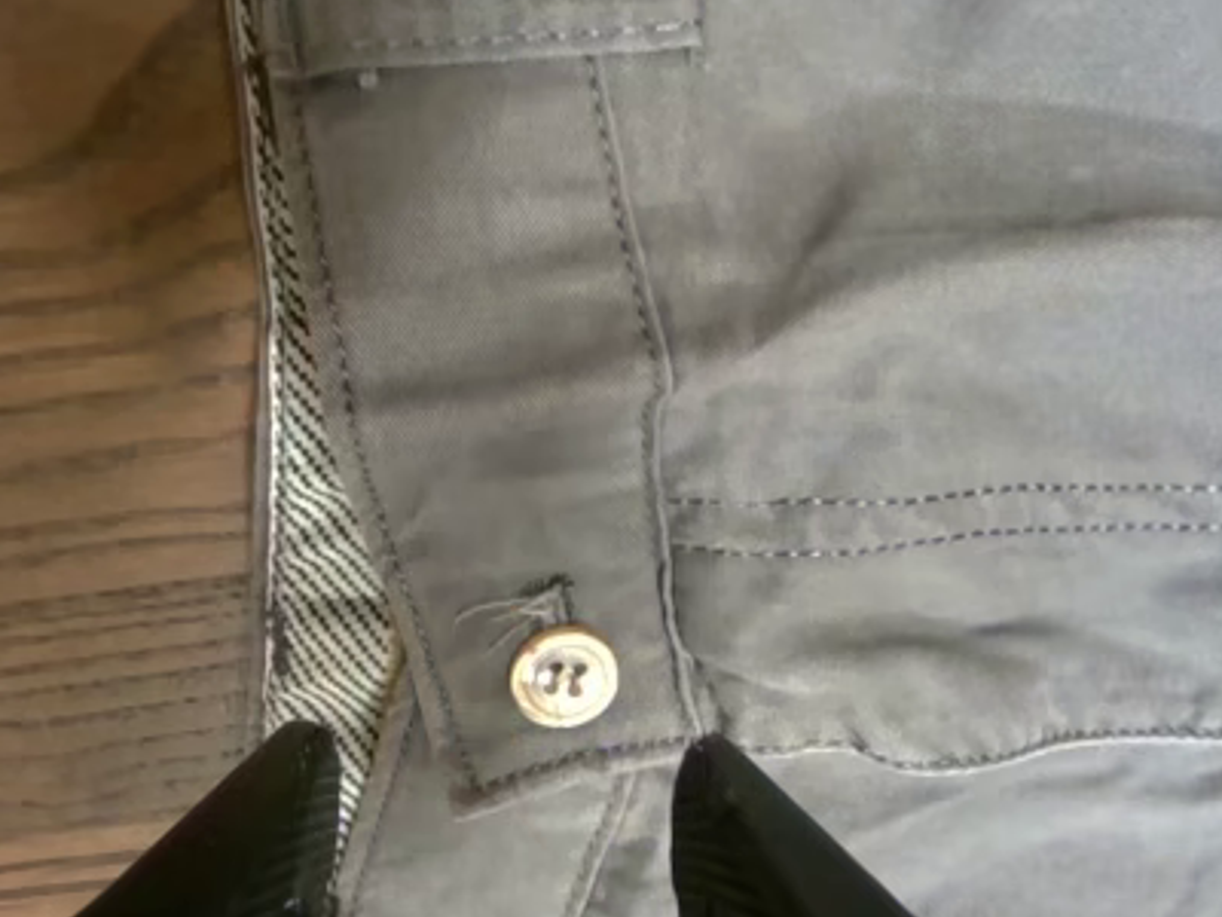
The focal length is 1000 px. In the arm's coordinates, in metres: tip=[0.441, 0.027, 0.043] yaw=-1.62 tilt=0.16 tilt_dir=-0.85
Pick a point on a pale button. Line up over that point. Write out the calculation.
Pale button: pixel (566, 667)
Where the gripper would land: (467, 545)
Error right in the image ≈ 0.015 m
Error up in the image ≈ -0.021 m
Image right, in the arm's axes = (cos(yaw), sin(yaw)) = (cos(-1.62), sin(-1.62)) = (-0.049, -0.999)
Image up, in the arm's axes = (-sin(yaw), cos(yaw)) = (0.999, -0.049)
Move = error right * image right + error up * image up = 0.015 * (-0.049, -0.999) + (-0.021) * (0.999, -0.049) = (-0.022, -0.014) m
New position = tip + move = (0.441, 0.027) + (-0.022, -0.014) = (0.419, 0.013) m
Length of the move = sqrt((-0.022)^2 + (-0.014)^2) = 0.026 m
Lined up to begin with (within 0.02 m)? 0.026 >= 0.02, so no
